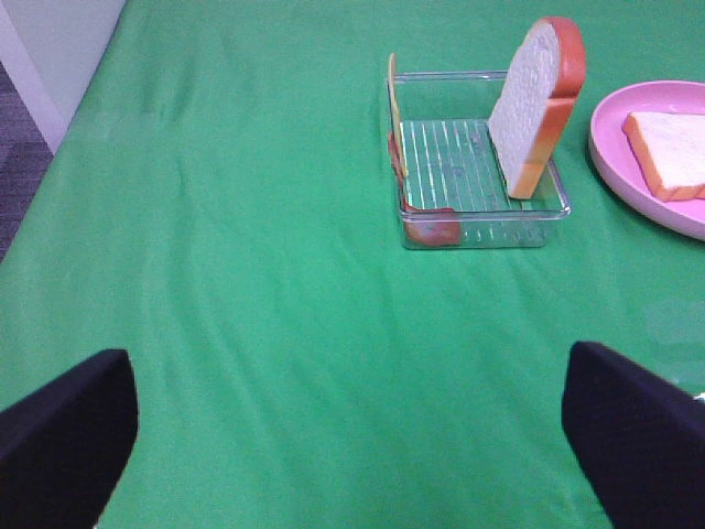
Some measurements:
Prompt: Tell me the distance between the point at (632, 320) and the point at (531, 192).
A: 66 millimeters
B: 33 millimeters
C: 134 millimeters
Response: C

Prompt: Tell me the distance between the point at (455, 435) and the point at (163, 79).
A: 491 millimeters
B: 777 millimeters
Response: A

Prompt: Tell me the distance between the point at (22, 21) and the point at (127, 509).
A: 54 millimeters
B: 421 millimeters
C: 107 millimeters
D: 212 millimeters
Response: B

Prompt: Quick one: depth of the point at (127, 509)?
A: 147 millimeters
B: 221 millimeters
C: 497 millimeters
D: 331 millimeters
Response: D

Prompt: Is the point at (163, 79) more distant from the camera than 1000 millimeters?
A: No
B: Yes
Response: A

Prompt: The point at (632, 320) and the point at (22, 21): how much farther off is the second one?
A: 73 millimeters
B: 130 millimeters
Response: A

